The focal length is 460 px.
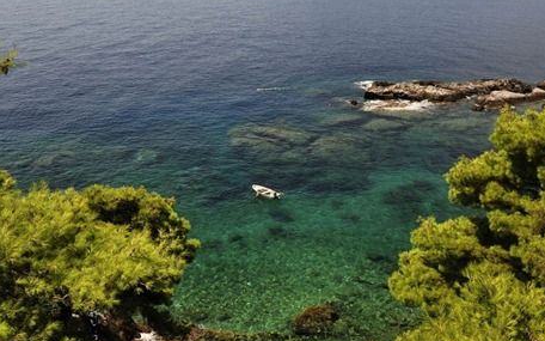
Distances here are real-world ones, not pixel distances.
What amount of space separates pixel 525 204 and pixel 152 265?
15.2 metres

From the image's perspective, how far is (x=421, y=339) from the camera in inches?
483

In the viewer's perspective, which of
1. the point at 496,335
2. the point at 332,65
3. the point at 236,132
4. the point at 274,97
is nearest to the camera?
the point at 496,335

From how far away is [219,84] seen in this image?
67.2 metres

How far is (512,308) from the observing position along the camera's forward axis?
1129 centimetres

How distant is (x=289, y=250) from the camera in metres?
31.4

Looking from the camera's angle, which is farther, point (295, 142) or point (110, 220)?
point (295, 142)

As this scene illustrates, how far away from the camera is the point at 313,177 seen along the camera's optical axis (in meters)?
41.6

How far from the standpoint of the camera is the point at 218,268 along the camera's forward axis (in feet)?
97.2

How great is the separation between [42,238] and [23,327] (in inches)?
112

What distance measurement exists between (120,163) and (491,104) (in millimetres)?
44647

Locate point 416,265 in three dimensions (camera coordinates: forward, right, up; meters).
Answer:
(20.29, 6.45, -4.23)

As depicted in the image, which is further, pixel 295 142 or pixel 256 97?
pixel 256 97

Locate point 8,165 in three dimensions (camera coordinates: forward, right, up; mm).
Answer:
(41416, -23289, 383)

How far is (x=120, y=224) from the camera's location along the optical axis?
2057cm

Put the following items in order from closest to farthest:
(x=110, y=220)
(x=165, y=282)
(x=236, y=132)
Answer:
(x=165, y=282) < (x=110, y=220) < (x=236, y=132)

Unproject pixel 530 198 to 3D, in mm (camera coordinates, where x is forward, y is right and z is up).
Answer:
(20275, 11501, -1231)

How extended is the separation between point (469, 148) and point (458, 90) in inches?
737

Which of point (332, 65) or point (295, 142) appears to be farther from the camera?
point (332, 65)

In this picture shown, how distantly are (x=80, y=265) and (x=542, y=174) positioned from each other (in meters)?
18.2

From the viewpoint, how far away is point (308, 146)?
1888 inches

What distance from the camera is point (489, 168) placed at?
20.9 metres

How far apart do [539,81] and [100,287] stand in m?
69.3
